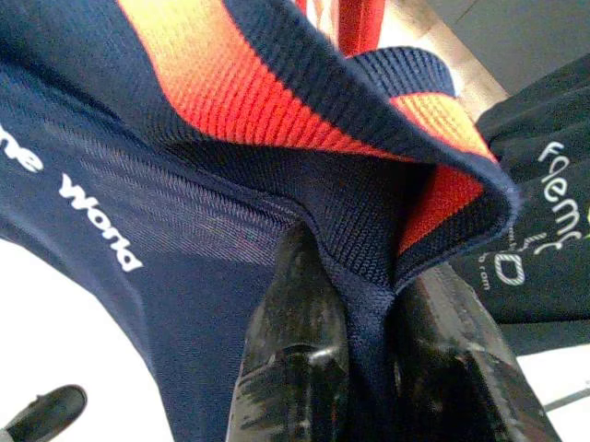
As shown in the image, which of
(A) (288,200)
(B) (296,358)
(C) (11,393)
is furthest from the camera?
(C) (11,393)

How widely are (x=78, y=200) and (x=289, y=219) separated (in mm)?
127

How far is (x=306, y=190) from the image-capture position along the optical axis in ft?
0.244

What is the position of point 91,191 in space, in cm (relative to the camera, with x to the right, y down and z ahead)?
(-8.3, -1.0, 15.0)

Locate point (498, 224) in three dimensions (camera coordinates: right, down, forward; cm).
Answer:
(2.9, 0.1, 5.4)

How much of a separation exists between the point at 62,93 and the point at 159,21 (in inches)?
2.42

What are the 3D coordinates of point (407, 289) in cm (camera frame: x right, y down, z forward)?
(1.9, 1.3, 6.4)

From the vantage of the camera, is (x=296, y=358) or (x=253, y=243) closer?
(x=296, y=358)

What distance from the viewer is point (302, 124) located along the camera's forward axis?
59 millimetres

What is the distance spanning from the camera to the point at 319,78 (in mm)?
55

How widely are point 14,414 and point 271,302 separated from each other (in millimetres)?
775

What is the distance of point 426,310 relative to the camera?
0.201 feet

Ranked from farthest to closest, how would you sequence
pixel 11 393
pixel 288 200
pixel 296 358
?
pixel 11 393
pixel 288 200
pixel 296 358

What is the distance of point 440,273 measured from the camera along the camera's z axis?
0.066 meters

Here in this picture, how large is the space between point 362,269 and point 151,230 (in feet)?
0.313

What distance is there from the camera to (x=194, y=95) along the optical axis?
0.066m

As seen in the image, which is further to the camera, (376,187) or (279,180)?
(279,180)

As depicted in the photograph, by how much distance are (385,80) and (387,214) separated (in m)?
0.021

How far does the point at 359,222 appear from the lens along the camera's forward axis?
0.207ft

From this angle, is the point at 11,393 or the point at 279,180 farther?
the point at 11,393

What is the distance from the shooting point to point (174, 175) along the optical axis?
0.104 meters

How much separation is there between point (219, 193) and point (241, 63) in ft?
0.147

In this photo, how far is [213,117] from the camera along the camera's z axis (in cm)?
6.7
